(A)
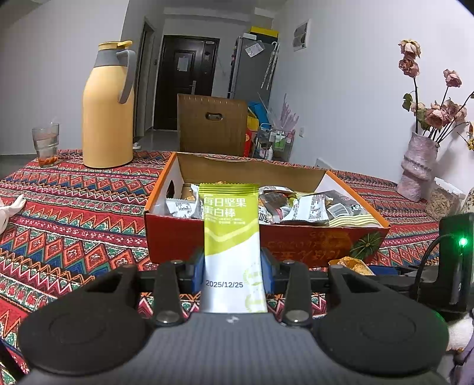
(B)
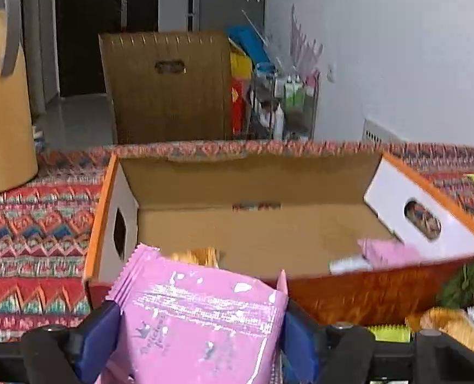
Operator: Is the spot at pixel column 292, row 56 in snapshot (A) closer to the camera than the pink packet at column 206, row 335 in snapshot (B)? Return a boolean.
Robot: False
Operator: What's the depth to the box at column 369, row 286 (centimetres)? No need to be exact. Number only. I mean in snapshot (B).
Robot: 27
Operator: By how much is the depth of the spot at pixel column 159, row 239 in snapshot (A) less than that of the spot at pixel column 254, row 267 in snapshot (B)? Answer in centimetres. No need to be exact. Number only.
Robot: 15
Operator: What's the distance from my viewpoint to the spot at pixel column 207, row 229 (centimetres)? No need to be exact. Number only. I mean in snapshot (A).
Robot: 16
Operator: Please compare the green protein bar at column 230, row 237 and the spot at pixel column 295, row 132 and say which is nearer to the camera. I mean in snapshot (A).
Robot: green protein bar at column 230, row 237
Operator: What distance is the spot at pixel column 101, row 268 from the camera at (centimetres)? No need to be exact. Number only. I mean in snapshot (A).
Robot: 21
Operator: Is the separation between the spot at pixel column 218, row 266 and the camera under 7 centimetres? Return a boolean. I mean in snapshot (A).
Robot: False
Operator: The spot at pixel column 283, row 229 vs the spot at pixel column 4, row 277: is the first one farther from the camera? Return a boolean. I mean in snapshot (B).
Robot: True
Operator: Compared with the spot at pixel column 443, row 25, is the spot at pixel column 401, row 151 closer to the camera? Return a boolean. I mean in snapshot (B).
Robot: True
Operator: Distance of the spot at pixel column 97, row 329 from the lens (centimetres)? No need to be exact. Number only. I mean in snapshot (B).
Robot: 11
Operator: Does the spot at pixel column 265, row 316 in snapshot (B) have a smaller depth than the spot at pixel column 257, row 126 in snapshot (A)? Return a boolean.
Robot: True
